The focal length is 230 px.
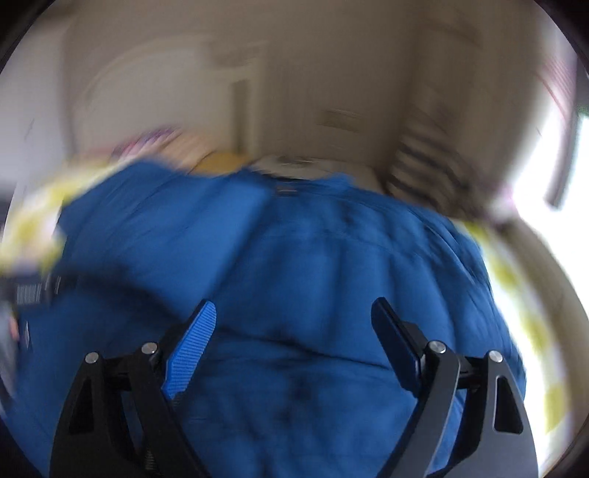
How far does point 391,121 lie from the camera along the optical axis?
2.633 ft

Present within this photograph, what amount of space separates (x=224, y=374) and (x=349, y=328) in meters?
0.097

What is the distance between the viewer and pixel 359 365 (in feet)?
0.459

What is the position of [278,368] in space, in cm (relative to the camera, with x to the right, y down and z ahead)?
(-1.0, 8.5, 14.0)

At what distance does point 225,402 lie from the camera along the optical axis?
0.119 metres

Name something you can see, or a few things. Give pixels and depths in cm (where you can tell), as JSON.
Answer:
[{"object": "jacket", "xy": [313, 257], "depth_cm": 22.0}, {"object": "bright window", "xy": [552, 177]}]

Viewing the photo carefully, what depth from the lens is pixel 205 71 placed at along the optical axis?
742mm

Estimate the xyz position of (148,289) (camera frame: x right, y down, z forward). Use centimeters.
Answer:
(-13.0, 4.1, 17.5)

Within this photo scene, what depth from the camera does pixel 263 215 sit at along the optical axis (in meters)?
0.273

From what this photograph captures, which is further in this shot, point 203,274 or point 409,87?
point 409,87

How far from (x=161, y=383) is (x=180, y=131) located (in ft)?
3.823

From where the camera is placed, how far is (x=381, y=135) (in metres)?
0.853

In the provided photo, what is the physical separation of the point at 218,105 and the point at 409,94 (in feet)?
2.699

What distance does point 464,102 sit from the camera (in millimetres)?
413

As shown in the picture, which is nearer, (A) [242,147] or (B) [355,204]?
(B) [355,204]

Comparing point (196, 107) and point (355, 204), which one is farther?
point (196, 107)

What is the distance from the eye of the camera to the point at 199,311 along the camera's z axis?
0.316 ft

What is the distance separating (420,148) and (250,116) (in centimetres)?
69.5
